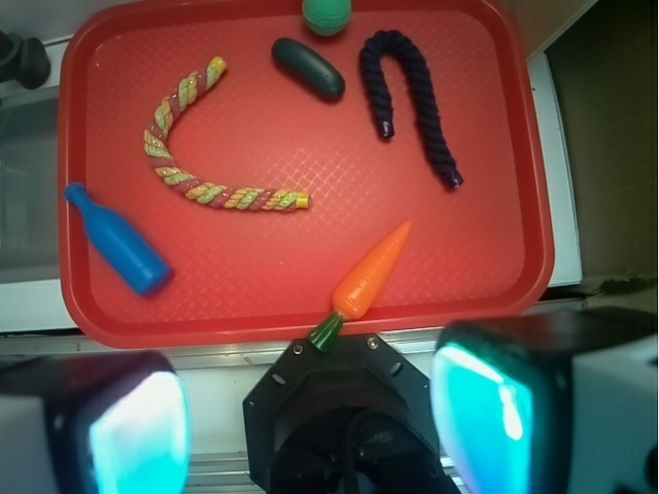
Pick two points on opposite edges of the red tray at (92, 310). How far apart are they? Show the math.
Physical size ≈ 41.3 cm
Edge pixels: (58, 179), (539, 151)
Apparent size = √((539 − 58)² + (179 − 151)²) = 482 px
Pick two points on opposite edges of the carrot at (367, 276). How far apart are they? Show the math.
Physical size ≈ 12.8 cm
Edge pixels: (318, 348), (406, 221)
Apparent size = √((406 − 318)² + (348 − 221)²) = 155 px
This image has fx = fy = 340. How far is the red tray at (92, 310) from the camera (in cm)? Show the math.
Distance = focal length × physical size ÷ apparent size = 340 × 41.3 ÷ 482 = 29.1 cm
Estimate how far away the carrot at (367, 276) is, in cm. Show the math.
Distance = focal length × physical size ÷ apparent size = 340 × 12.8 ÷ 155 = 28.1 cm
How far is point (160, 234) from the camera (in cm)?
28.8
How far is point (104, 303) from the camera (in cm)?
28.4
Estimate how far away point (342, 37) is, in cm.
29.8
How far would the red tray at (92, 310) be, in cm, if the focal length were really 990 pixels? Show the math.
Distance = focal length × physical size ÷ apparent size = 990 × 41.3 ÷ 482 = 84.8 cm
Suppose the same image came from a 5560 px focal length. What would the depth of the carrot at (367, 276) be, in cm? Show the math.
Distance = focal length × physical size ÷ apparent size = 5560 × 12.8 ÷ 155 = 459.1 cm
